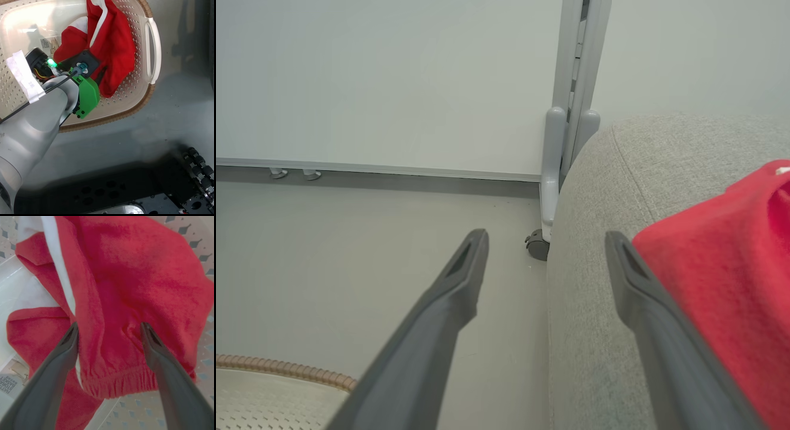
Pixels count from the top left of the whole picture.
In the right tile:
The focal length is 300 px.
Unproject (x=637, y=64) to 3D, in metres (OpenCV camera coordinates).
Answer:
(0.245, -0.277, 0.509)

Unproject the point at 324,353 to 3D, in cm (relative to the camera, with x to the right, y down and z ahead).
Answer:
(-25.5, 20.0, 44.5)

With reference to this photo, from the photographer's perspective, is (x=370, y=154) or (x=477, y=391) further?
(x=370, y=154)

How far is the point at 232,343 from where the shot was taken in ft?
1.503

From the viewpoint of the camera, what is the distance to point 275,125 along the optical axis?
2.137 feet

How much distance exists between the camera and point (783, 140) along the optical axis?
20.0 cm

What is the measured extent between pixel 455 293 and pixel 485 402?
37.7 centimetres

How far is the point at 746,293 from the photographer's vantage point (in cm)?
8.1

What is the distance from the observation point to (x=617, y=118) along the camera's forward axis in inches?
22.67

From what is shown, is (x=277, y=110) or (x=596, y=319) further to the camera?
(x=277, y=110)

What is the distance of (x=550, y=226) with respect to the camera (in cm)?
56.3

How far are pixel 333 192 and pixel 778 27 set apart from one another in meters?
0.977

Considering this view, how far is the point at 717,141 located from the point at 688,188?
71 millimetres

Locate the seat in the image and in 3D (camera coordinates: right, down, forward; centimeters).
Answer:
(594, 197), at (7.7, -1.5, 24.0)

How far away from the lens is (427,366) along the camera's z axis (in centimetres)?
6.6

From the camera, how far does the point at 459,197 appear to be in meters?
0.732

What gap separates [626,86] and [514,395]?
0.555m

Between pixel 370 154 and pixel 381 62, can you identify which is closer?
pixel 381 62
